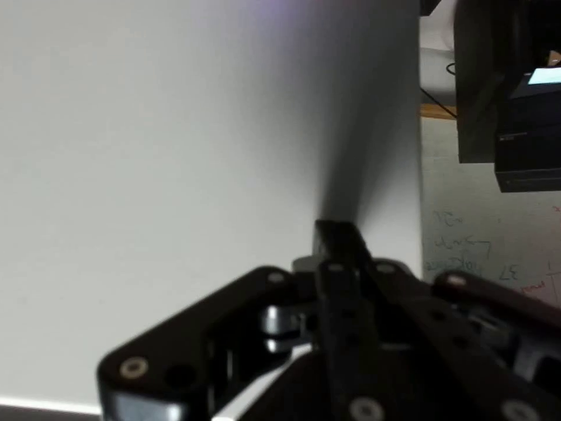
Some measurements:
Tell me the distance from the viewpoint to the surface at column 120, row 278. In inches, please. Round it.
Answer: That's 7 inches.
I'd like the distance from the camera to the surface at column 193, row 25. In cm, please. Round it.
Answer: It's 16 centimetres away.
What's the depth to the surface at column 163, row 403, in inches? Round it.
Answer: Close to 3 inches.
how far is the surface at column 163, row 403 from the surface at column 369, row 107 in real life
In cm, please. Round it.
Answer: 12 centimetres
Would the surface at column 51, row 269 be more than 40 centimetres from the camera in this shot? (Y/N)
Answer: N
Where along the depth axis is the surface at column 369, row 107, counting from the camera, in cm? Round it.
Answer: About 16 centimetres from the camera.
